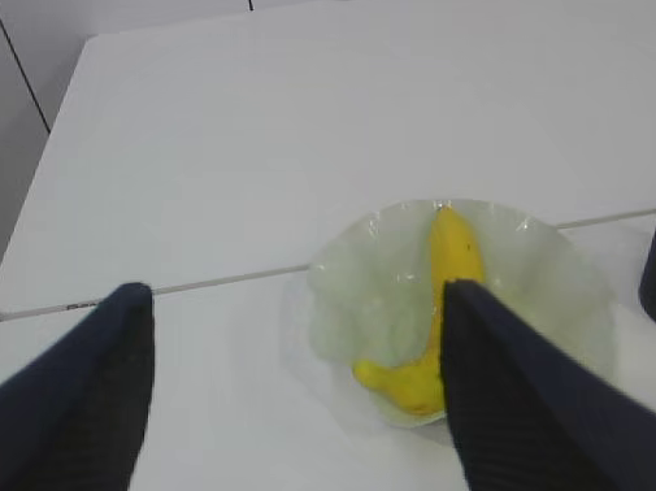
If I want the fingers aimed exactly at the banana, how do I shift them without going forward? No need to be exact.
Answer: 8 centimeters right; 22 centimeters down
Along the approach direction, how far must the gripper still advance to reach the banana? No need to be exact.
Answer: 24 centimeters
